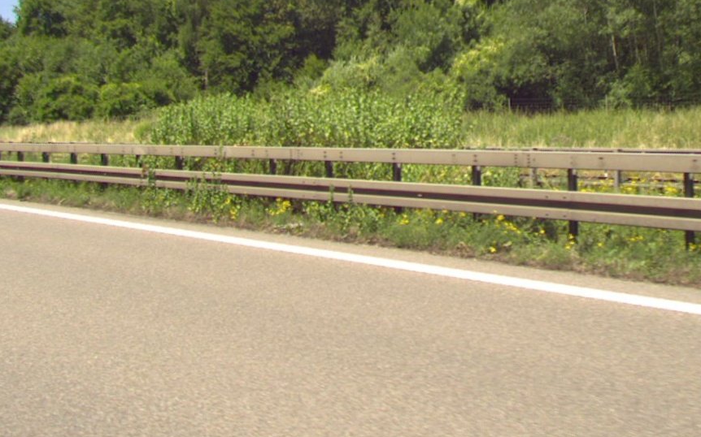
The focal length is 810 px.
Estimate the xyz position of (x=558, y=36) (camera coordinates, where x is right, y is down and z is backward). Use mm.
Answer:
(11361, -9636, -43094)

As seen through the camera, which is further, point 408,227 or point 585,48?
point 585,48

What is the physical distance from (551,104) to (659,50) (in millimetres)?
7524

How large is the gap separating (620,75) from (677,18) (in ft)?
18.6

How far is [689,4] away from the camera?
107ft

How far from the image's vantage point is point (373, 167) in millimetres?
11771

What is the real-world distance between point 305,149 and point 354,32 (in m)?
67.1

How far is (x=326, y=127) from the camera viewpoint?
11825mm

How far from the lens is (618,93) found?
3862 cm

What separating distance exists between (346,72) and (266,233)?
191 ft

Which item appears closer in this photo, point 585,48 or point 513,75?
point 585,48

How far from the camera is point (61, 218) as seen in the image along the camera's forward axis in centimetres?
1407

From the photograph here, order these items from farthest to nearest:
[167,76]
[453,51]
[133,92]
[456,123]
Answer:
[167,76], [133,92], [453,51], [456,123]

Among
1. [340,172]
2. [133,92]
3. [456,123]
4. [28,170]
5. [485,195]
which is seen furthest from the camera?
[133,92]

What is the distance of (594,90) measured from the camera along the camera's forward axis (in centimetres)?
3990

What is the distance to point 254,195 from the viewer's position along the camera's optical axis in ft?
40.2

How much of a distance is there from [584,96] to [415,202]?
32556 mm

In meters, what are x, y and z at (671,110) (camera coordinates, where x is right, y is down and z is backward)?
(15.19, -4.92, -37.34)

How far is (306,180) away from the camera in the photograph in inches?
494

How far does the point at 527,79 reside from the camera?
4065cm

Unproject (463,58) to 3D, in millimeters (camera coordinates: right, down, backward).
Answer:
(6837, -9366, -48133)

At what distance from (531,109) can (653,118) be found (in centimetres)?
972

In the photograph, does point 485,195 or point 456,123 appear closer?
point 485,195
